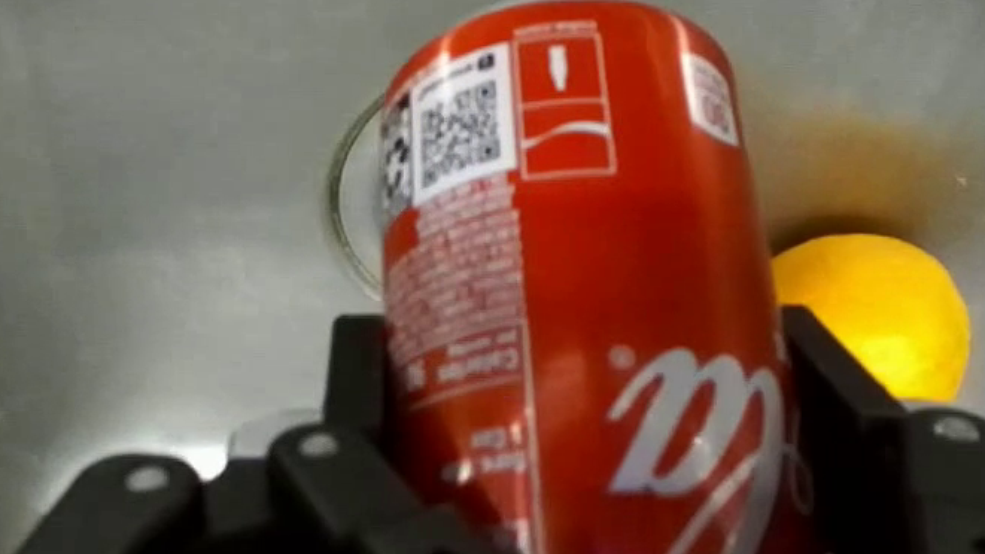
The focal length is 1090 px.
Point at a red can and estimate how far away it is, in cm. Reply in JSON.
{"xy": [584, 219], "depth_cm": 13.6}
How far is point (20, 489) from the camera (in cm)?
36.3
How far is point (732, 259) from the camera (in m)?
0.140
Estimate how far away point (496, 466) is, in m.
0.129
